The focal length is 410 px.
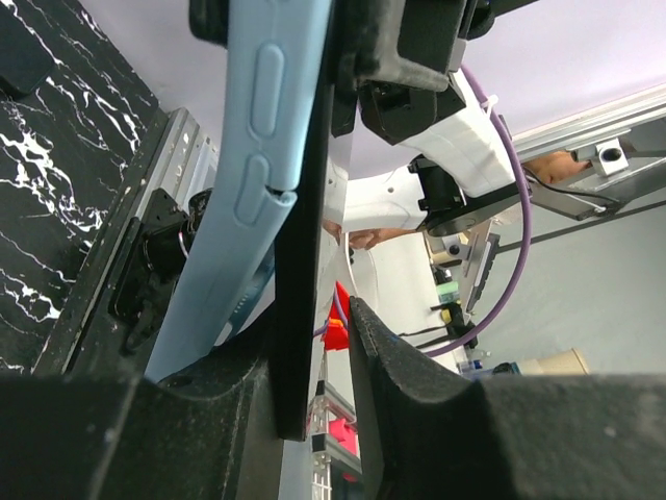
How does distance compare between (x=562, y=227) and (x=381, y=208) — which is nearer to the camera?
(x=381, y=208)

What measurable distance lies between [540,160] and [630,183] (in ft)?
0.466

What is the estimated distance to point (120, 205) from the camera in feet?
1.547

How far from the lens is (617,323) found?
227.3 cm

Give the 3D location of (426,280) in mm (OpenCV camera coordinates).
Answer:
(611, 166, 2477)

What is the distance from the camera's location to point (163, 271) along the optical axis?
0.478m

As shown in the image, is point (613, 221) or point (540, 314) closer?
point (540, 314)

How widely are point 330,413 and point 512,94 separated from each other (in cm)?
70.0

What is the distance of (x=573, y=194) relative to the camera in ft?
1.893

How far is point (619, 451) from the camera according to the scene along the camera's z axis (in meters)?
0.030

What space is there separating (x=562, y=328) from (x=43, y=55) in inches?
103.64

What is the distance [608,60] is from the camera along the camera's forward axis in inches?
24.27

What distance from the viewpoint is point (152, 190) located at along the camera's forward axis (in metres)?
0.533

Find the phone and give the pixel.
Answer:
(303, 261)

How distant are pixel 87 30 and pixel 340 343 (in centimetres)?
70.6

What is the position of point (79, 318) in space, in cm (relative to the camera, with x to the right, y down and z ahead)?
(-23.2, 6.1, 38.1)

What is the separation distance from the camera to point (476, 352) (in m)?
2.393

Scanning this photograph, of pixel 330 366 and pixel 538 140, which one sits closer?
pixel 538 140
